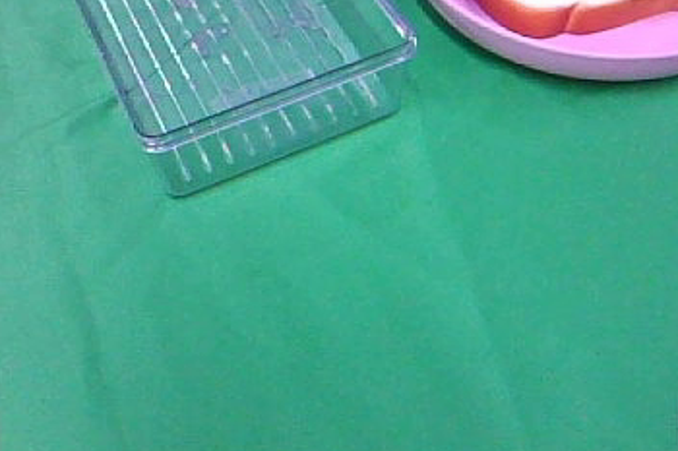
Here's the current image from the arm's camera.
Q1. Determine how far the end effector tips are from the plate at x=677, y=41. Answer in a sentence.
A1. Distance from the claw tips to the plate at x=677, y=41 is estimated at 40.9 centimetres.

